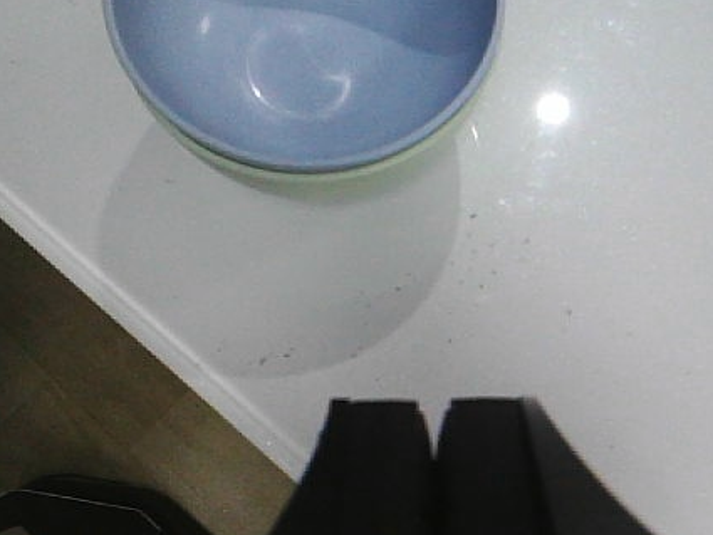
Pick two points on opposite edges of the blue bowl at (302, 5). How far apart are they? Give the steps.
Real size ≈ 13.2 cm
Edges: (104, 15), (500, 15)
Size in the image = 500 - 104 = 396 px
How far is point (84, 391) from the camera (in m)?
1.002
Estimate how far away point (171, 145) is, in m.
0.342
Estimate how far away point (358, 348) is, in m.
0.310
